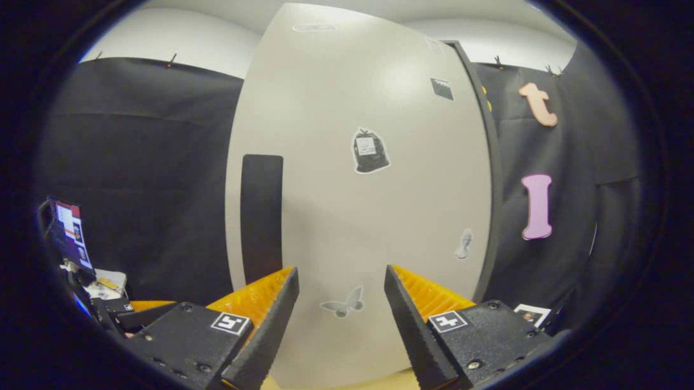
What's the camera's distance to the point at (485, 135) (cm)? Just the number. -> 25.9
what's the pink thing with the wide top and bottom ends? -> a capital letter i
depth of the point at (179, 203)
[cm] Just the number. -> 57.1
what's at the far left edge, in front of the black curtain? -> a lit-up screen
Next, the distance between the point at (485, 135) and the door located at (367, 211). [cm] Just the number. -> 24.4
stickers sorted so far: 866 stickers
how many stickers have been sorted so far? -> 866 stickers have been sorted so far.
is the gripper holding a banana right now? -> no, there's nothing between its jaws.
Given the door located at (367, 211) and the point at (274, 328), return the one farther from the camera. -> door located at (367, 211)
